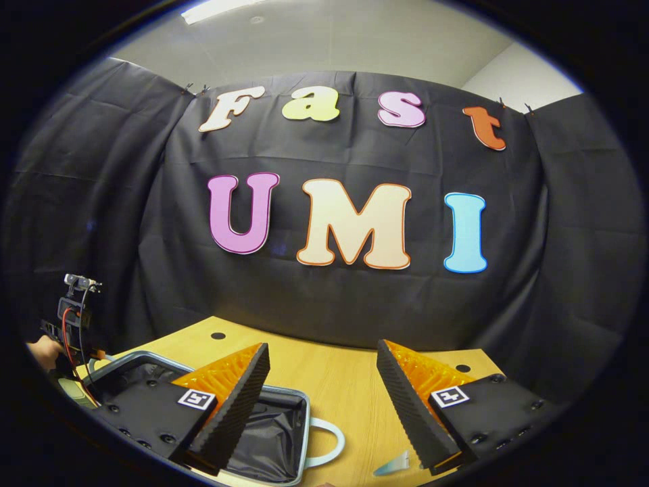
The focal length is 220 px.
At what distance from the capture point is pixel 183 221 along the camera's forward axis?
0.76 m

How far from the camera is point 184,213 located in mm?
755

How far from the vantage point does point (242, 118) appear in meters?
0.77

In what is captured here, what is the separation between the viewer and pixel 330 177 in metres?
0.71

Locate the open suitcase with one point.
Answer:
[270,433]

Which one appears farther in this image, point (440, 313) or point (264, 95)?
point (264, 95)

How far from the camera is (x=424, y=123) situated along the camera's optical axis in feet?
2.27

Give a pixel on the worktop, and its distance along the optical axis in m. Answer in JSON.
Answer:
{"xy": [338, 379], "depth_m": 0.512}

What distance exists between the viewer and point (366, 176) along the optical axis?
704 mm

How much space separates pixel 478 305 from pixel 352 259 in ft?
1.73

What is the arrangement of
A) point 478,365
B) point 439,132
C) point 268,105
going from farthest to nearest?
point 268,105 → point 439,132 → point 478,365

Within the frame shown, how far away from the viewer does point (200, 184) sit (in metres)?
0.76

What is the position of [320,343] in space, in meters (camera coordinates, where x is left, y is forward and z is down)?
(0.016, 0.710, 0.410)

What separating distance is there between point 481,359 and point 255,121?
143.1cm

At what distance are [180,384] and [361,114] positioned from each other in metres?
0.97

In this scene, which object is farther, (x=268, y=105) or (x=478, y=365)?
(x=268, y=105)

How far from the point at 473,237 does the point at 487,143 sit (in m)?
0.49

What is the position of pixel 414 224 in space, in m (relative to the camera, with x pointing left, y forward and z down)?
(-0.302, 0.683, -0.072)

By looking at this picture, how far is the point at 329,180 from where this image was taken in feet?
2.33
